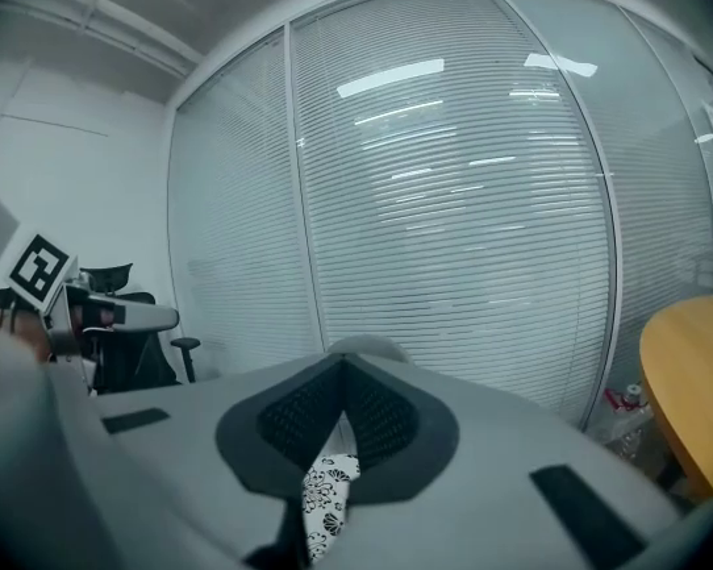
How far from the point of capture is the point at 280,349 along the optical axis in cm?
73.4

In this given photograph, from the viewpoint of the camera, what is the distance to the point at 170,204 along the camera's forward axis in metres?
0.848

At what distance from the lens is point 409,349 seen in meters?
0.559

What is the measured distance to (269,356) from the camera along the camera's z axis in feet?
2.497

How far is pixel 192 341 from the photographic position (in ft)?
2.616

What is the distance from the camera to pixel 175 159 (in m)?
0.790
